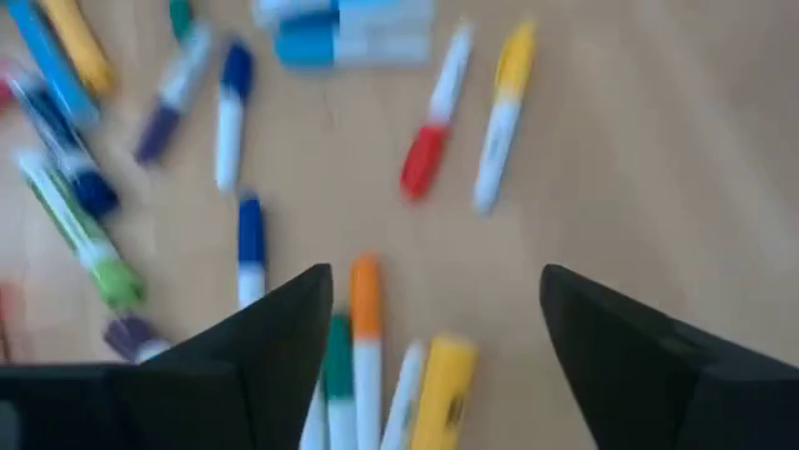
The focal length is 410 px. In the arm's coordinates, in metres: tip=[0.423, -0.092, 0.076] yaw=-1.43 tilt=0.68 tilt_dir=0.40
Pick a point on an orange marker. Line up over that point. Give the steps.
Orange marker: pixel (365, 338)
Spot straight below the gripper: (452, 314)
Gap right in the picture ≈ -0.038 m
Gap up in the picture ≈ -0.010 m
Picture right, in the arm's axes = (cos(yaw), sin(yaw)) = (cos(-1.43), sin(-1.43)) = (0.140, -0.990)
Picture up, in the arm's axes = (-sin(yaw), cos(yaw)) = (0.990, 0.140)
Move = gap right × picture right + gap up × picture up = -0.038 × (0.140, -0.990) + (-0.010) × (0.990, 0.140) = (-0.015, 0.036) m
Goal = tip + move = (0.423, -0.092) + (-0.015, 0.036) = (0.408, -0.056) m
Length of the move = √((-0.015)² + 0.036²) = 0.039 m
Lined up to begin with (within 0.02 m)? 0.039 ≥ 0.02, so no
